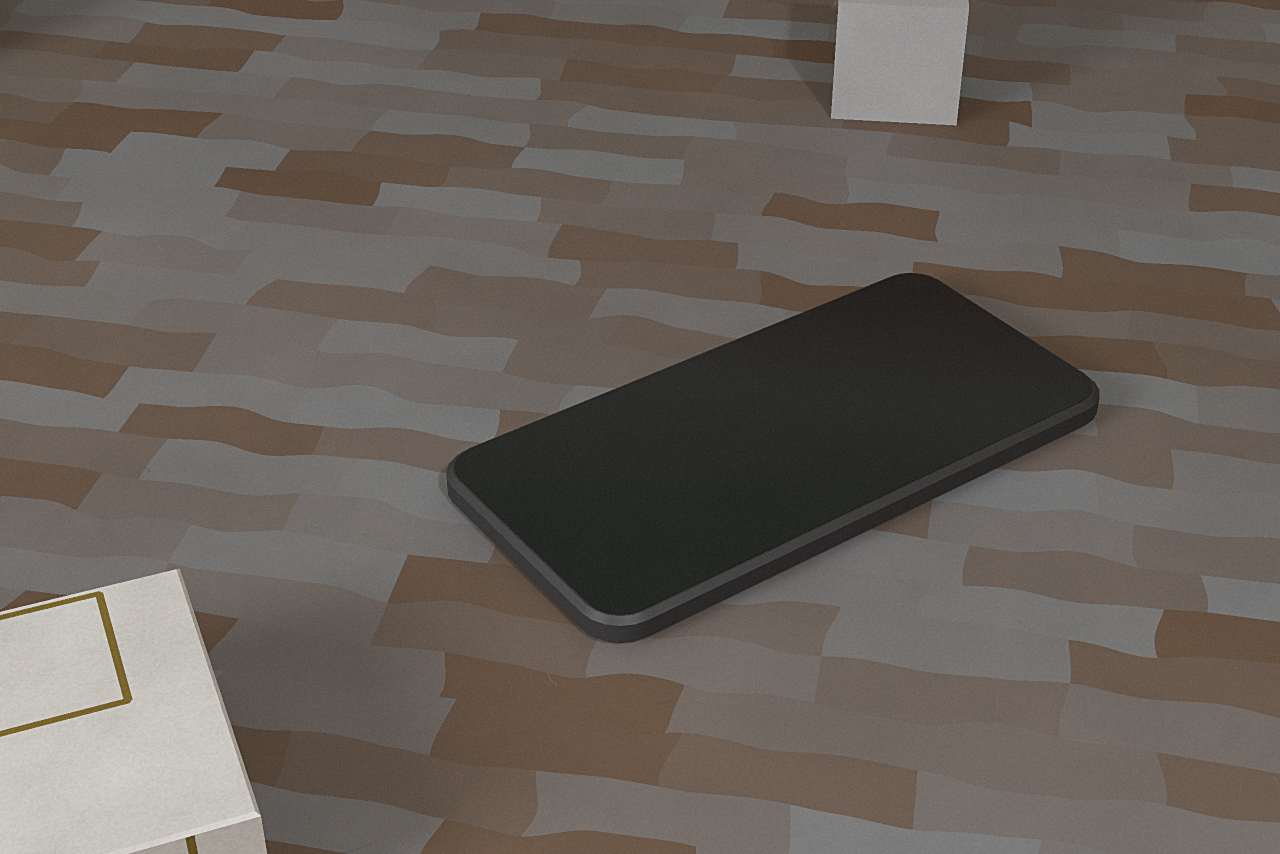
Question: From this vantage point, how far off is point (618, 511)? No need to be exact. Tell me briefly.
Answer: Looking through the camera, point (618, 511) is about 47cm away.

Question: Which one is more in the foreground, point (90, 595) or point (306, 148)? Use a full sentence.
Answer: Of point (90, 595) and point (306, 148), the one in front from the camera's view is point (90, 595).

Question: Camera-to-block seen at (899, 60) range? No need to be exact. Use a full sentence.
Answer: Judging by eye, the block seen at (899, 60) is 63cm from the camera.

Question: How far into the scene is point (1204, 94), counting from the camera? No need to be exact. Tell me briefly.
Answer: Along the camera's viewing axis, point (1204, 94) is 66cm out.

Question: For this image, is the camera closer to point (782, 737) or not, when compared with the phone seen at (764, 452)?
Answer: Yes.

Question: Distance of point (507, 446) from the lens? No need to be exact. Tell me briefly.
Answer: The camera depth at point (507, 446) is 49cm.

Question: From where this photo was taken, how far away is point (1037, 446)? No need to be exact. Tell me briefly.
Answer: Point (1037, 446) sits 50cm from the camera.

